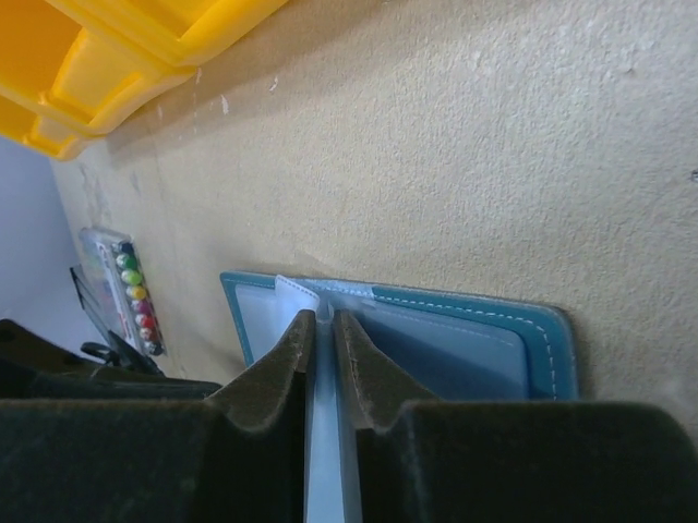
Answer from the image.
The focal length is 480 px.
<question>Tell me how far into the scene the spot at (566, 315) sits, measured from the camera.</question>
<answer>9.6 centimetres</answer>
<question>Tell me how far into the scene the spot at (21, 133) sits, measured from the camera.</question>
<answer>29.2 centimetres</answer>
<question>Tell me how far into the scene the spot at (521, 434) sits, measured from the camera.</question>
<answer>3.2 centimetres</answer>
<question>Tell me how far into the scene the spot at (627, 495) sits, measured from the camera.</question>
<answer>3.0 centimetres</answer>
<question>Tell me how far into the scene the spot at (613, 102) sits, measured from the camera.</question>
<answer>7.9 centimetres</answer>
